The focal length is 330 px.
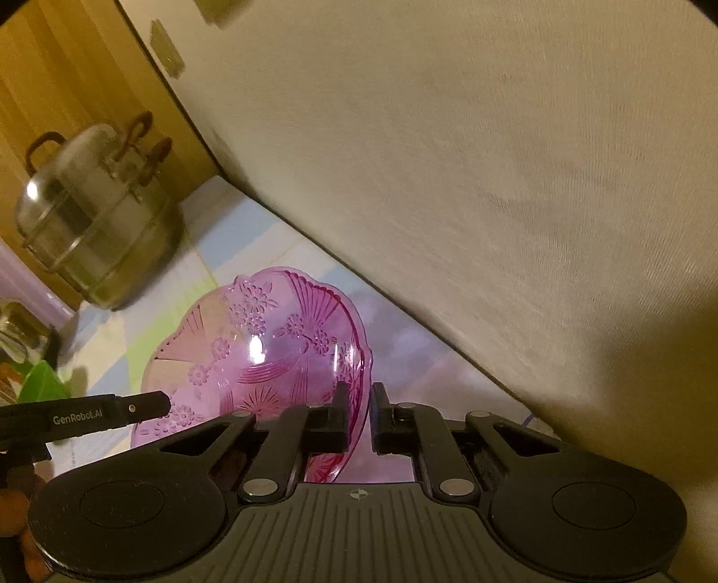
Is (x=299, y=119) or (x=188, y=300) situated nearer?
(x=299, y=119)

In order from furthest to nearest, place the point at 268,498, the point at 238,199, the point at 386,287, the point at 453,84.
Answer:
the point at 238,199
the point at 386,287
the point at 453,84
the point at 268,498

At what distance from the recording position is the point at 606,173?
0.201ft

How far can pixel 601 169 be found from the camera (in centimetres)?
6.2

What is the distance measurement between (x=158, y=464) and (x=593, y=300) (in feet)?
0.438

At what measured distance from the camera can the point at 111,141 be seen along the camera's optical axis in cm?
35.8

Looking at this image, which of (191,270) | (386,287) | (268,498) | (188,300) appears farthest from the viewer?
(191,270)

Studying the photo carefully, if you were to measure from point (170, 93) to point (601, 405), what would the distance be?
2.667ft

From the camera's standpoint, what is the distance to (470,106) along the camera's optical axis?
83 mm

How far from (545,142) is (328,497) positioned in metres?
0.098

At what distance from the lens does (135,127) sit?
0.344m

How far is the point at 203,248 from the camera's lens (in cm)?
47.3

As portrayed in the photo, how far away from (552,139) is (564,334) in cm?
8.3

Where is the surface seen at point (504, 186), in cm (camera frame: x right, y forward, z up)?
(4.8, 9.8, 4.1)

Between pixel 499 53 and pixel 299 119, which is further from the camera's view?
pixel 299 119

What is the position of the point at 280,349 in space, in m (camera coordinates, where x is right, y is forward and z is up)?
(-0.049, 0.208, -0.024)

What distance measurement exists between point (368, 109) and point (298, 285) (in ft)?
0.352

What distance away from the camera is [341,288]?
310 millimetres

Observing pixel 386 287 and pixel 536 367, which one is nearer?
pixel 536 367

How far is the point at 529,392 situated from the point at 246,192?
0.577m

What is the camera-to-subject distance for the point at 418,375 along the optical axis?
0.232 meters

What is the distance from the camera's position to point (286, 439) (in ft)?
0.250

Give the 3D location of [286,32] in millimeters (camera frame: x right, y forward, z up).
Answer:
(-34, 117, 133)
